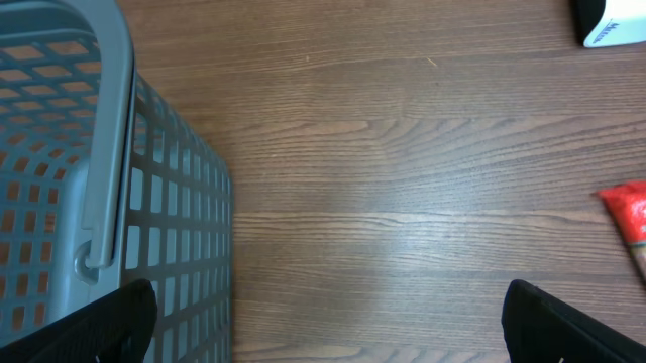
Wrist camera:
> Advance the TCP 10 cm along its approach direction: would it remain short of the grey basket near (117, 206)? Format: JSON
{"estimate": false}
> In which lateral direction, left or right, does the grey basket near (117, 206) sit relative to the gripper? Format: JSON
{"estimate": "left"}
